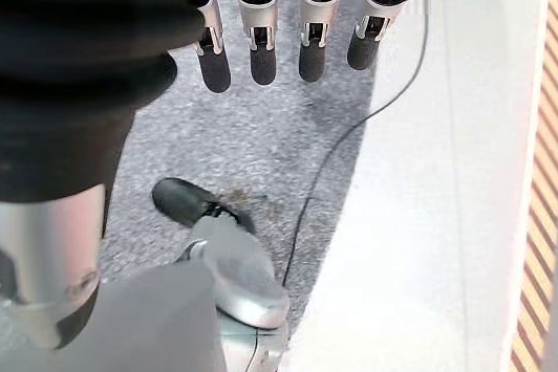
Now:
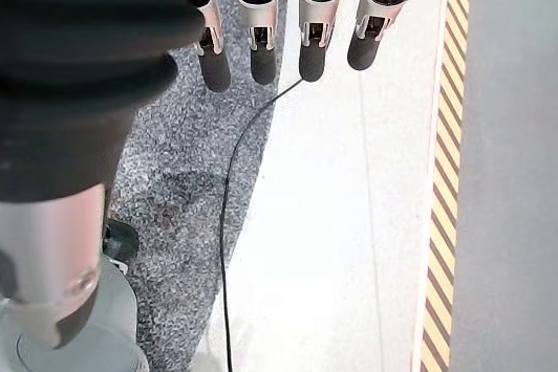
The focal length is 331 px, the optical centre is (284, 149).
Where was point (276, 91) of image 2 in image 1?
[368, 111]
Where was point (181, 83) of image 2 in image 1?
[290, 104]
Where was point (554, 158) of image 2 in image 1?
out of view
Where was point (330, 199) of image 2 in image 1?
[419, 211]
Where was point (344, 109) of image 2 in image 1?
[434, 127]
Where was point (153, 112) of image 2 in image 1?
[269, 127]
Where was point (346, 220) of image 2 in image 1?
[434, 233]
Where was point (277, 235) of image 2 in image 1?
[367, 239]
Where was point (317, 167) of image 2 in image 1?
[406, 180]
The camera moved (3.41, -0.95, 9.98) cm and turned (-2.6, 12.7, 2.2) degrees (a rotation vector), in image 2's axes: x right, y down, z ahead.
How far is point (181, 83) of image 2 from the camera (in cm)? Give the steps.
Match in image 1: (290, 104)
Lens distortion: small
Without the rotation = (290, 104) rotated by (2.6, -12.7, -2.2) degrees = (213, 89)
Parallax in x = 213 - 181 = 32 px
Pixels from centre = 213 - 284 = -71 px
Depth = (focal length × move right - pixels from centre × move ahead) / parallax = (331 × 3.41 - (-71) × 9.98) / 32 = (1128.71 - (-708.58)) / 32 = 1837.29 / 32 = 57.4 cm
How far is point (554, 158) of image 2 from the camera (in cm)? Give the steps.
Match in image 1: out of view, so can't triangulate
Depth by eye ≈ 103.8 cm
